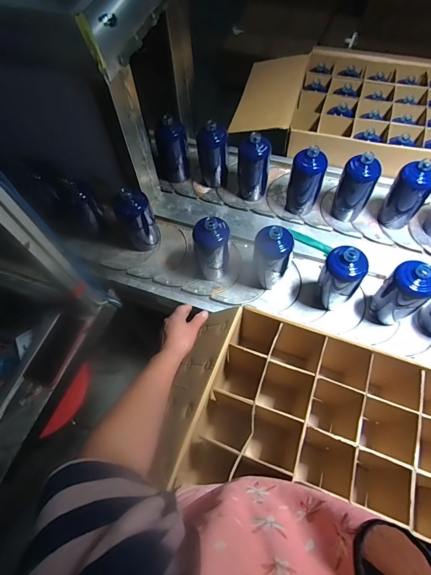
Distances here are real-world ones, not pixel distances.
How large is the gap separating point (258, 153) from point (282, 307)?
38.2cm

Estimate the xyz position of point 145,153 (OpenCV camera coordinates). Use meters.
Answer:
(-0.172, -0.328, 0.802)

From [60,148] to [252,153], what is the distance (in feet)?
1.516

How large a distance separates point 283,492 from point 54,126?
2.726ft

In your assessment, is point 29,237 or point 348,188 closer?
point 29,237

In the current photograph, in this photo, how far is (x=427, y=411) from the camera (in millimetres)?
587

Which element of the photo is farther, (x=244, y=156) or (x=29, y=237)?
(x=244, y=156)

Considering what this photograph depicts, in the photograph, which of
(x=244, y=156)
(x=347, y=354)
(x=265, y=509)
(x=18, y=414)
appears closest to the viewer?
(x=265, y=509)

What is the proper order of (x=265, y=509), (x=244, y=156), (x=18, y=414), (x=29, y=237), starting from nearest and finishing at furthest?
(x=265, y=509) → (x=29, y=237) → (x=18, y=414) → (x=244, y=156)

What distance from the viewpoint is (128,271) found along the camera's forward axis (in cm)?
84.4

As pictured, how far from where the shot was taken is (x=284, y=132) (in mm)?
915

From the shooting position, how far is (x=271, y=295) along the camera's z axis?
2.600ft

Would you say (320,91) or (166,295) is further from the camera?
(320,91)

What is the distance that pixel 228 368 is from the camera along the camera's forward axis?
76.6 cm

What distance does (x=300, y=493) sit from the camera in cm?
28.8

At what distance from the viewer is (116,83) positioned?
614 mm

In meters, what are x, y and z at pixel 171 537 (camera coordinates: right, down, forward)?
(-0.023, 0.127, 0.172)

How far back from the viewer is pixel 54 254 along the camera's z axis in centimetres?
60.8

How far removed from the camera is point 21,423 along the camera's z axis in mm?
711

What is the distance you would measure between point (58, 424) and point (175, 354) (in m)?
0.487

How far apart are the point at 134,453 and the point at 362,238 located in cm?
73.6

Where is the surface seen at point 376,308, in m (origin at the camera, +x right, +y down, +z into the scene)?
(0.364, 0.047, 0.762)

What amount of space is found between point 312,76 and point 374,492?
3.565 ft
